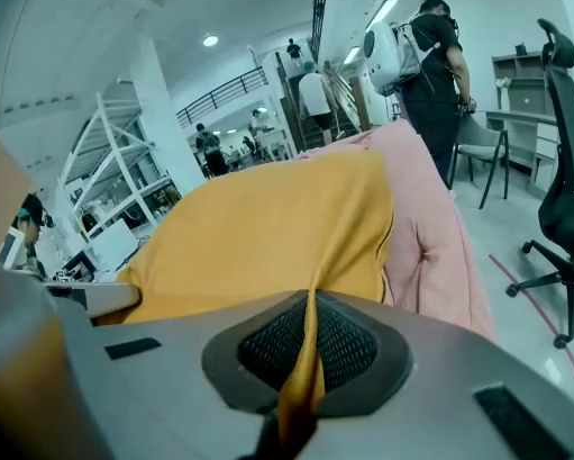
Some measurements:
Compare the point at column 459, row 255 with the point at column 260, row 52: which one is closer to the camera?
the point at column 459, row 255
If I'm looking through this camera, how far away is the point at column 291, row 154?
2.97 metres
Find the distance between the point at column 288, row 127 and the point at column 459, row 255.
3.16 metres
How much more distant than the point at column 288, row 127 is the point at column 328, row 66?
0.42 metres
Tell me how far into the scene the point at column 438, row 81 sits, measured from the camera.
0.52 metres
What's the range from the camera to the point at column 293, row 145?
2.85 metres
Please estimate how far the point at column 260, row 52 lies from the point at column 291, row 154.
4.63 metres
